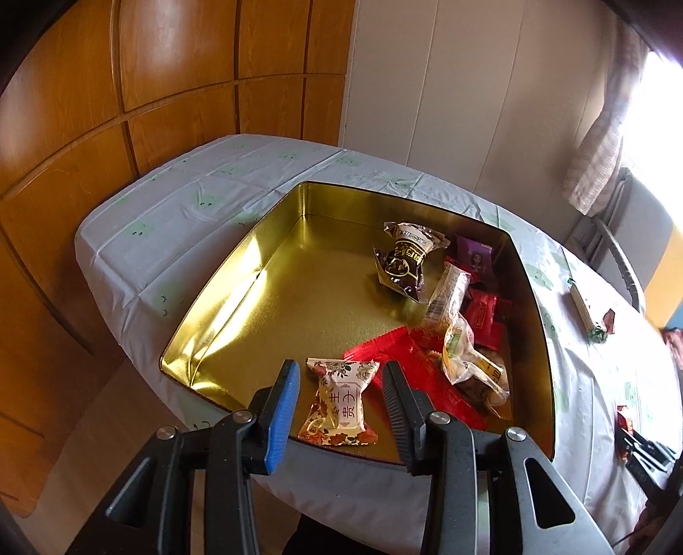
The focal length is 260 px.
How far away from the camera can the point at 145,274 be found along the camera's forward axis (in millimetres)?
246

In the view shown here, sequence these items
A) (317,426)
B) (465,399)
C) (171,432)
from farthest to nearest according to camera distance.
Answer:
1. (465,399)
2. (317,426)
3. (171,432)

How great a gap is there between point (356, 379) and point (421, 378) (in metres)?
0.054

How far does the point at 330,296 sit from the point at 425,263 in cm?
12.3

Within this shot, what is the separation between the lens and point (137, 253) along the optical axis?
10.54 inches

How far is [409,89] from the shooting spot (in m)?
0.950

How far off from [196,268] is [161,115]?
1.798 ft

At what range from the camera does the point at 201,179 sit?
40.4 cm

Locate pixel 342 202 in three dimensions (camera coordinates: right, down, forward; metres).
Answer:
(0.004, -0.120, 0.314)

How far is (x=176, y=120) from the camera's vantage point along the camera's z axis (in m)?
0.478

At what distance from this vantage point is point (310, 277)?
0.265 m

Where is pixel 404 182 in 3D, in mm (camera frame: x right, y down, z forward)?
(117, -209, 432)

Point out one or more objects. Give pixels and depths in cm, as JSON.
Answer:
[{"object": "cream floral snack packet", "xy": [339, 404], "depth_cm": 15.5}, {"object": "dark packet", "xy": [403, 258], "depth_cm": 24.7}, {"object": "gold tin", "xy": [239, 273], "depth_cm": 22.6}]

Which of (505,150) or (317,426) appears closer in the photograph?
(317,426)

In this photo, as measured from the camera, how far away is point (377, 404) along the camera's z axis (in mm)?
182

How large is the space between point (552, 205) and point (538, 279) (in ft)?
3.657

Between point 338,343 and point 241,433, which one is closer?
point 241,433

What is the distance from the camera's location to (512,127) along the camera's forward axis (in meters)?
0.828
